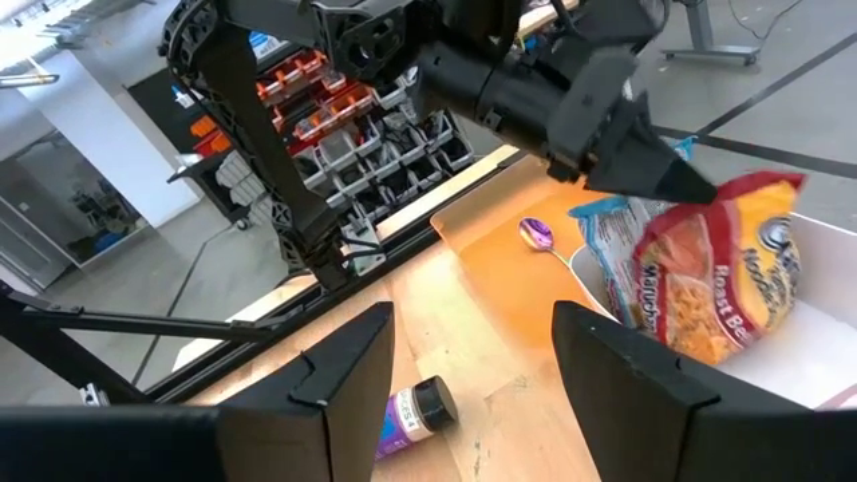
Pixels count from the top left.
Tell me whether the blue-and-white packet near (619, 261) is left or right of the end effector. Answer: right
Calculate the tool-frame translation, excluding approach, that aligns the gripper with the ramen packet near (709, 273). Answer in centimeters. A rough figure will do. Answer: right by 17 cm; down by 6 cm
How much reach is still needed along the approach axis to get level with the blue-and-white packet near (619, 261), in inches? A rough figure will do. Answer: 8 in
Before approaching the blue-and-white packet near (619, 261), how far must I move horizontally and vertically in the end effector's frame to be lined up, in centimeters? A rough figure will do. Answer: right by 13 cm; down by 7 cm
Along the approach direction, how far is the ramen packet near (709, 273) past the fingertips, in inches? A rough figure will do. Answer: 6 in
